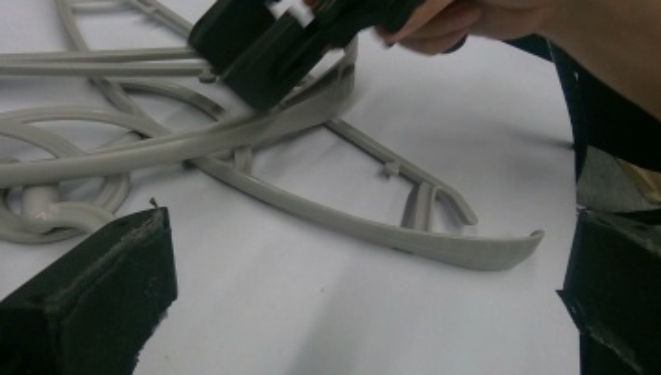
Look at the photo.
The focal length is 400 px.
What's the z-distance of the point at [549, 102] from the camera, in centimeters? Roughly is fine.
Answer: approximately 39cm
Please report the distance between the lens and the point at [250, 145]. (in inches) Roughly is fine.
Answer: approximately 10in
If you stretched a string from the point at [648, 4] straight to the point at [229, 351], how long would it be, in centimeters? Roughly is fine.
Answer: approximately 29cm
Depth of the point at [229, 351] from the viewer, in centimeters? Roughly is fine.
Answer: approximately 17cm
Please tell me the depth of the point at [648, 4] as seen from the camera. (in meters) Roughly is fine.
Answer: approximately 0.23m
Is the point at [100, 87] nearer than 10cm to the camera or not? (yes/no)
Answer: no
